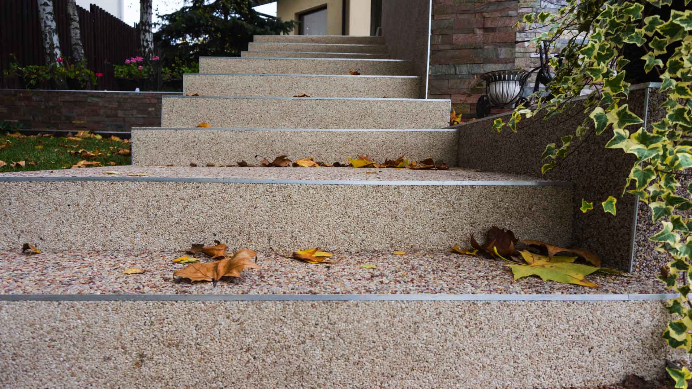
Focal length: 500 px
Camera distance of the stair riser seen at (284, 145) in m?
1.93 m.

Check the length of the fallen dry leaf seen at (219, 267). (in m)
0.18 m.

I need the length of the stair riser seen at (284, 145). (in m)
1.24 m.

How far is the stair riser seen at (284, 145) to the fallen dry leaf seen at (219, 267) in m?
0.91 m.

